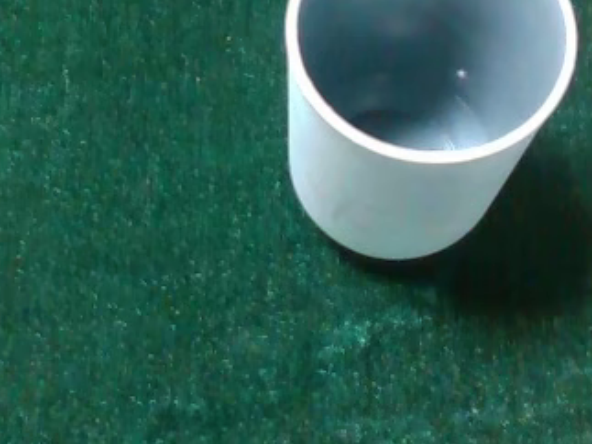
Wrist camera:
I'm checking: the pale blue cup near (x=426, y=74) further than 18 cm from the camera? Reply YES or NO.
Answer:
YES
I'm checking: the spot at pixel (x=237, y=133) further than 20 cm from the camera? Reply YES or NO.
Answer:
YES
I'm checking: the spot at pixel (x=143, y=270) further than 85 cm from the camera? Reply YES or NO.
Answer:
NO
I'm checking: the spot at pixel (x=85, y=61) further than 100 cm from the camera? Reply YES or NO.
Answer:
NO
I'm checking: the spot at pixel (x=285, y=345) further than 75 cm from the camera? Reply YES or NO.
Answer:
NO
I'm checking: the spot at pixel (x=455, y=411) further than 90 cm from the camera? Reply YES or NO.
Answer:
NO
